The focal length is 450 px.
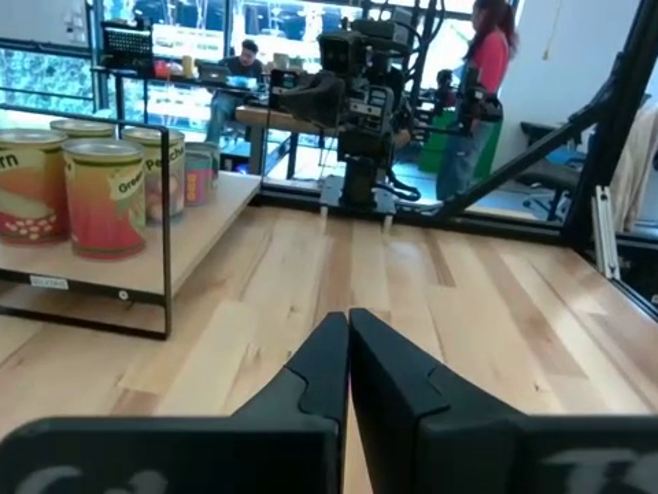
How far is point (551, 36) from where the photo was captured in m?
3.787

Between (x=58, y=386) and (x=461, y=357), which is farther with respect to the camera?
(x=461, y=357)

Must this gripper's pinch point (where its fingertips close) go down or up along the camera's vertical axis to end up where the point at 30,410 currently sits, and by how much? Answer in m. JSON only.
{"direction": "down", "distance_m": 0.091}

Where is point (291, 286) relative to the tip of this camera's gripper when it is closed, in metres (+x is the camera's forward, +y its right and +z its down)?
(0.392, -0.047, 0.024)

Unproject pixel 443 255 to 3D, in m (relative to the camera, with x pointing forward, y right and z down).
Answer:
(0.649, 0.164, 0.013)

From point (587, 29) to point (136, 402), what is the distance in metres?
4.533

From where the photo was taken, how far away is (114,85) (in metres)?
3.703

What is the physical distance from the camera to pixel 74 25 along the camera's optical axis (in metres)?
3.636

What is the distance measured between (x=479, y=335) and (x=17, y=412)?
403mm

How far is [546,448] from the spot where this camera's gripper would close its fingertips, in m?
0.075

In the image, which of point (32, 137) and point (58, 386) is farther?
point (32, 137)

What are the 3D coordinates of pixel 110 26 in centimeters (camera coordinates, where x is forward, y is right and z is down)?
(357.3, -181.4, -182.4)

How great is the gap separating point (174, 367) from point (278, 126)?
1648 millimetres

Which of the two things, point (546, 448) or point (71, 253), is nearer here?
point (546, 448)

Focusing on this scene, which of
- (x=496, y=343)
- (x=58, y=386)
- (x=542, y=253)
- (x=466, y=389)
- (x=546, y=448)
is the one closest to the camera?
(x=546, y=448)

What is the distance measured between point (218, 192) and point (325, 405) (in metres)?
0.603

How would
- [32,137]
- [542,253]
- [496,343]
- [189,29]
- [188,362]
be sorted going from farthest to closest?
[189,29] → [542,253] → [496,343] → [32,137] → [188,362]

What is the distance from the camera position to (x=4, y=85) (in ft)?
12.662

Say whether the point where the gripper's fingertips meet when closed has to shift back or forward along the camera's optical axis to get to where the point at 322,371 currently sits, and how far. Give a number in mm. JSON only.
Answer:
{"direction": "back", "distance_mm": 37}

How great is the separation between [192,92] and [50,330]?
365.9 cm

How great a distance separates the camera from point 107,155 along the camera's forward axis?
0.373 meters

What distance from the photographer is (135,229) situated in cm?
41.2

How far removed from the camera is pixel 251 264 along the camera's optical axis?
0.540 meters

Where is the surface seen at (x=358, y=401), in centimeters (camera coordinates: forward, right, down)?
(9.3, 0.6, 3.2)

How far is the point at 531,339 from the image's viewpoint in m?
0.465

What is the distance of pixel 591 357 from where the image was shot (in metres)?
0.451

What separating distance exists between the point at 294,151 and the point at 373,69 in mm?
2298
